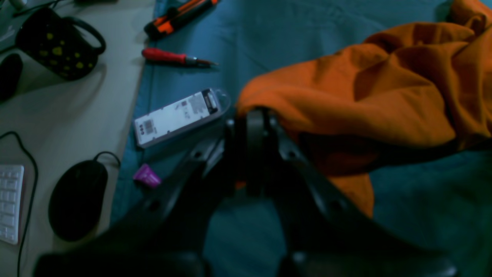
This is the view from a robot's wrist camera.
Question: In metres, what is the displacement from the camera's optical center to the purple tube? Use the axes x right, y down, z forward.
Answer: [-0.144, 0.048, 0.284]

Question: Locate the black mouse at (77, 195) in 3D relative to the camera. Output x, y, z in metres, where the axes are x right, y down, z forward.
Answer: [-0.222, 0.070, 0.266]

